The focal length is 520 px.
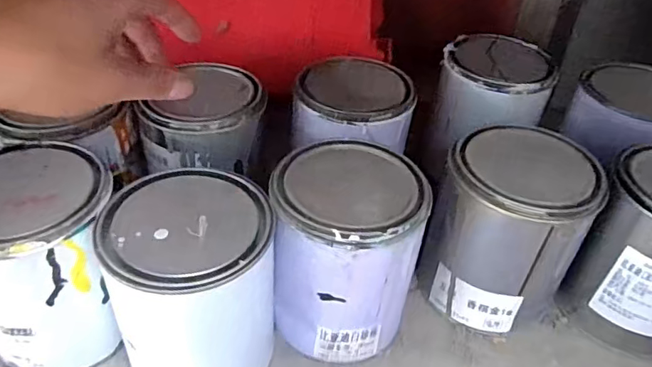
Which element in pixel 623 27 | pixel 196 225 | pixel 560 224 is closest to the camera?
pixel 196 225

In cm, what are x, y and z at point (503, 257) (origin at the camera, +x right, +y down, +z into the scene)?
(12.6, 5.3, 37.1)

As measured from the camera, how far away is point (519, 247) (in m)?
0.36

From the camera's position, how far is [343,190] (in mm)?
338

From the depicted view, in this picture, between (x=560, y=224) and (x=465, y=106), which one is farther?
(x=465, y=106)

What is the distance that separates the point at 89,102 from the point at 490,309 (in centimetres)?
31.3

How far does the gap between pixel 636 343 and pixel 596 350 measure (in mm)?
34

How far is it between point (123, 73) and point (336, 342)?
22.7 cm

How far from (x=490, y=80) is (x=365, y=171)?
19.1cm

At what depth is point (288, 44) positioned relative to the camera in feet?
1.77

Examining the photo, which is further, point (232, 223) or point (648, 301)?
point (648, 301)

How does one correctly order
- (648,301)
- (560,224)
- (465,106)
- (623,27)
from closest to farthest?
(560,224) < (648,301) < (465,106) < (623,27)

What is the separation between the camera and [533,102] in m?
0.48

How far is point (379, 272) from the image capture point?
0.33m

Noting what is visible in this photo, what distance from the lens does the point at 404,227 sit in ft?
1.04

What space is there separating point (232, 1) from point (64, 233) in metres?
0.33

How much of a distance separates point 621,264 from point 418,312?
15.2 centimetres

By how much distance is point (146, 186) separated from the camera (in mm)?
332

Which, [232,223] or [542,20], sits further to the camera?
[542,20]

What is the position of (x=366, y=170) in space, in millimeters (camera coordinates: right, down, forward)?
(27, -9, 349)

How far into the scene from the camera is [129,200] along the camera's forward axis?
32.0 cm

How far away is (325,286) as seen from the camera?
1.095ft

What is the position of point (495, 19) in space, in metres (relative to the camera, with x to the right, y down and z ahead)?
(0.218, -0.212, 0.673)
